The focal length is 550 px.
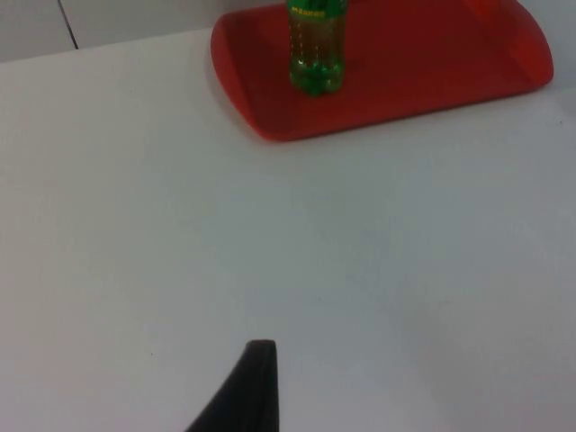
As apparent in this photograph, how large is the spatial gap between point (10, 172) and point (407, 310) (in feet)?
1.358

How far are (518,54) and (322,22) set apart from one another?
261 mm

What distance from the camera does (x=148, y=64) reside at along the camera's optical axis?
677mm

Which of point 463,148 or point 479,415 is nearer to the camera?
point 479,415

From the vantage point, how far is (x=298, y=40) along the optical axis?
58.2 cm

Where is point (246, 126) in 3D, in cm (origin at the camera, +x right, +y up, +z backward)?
(-4.9, 10.8, -60.0)

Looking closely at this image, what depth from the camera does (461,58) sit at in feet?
2.175

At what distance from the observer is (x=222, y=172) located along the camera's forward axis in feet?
1.828

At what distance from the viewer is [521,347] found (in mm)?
428

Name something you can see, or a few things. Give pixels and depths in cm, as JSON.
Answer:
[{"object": "tray", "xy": [432, 73], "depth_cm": 64.5}]

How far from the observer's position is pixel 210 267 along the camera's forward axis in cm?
48.3

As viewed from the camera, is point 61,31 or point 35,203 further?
point 61,31

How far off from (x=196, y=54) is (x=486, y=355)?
19.20 inches

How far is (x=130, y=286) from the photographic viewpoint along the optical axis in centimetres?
47.3

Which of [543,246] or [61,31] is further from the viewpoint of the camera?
[61,31]

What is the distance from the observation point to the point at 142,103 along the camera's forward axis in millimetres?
629

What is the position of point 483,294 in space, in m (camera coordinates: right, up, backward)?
(0.159, -0.057, -0.459)

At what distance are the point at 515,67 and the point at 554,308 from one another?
32.6cm
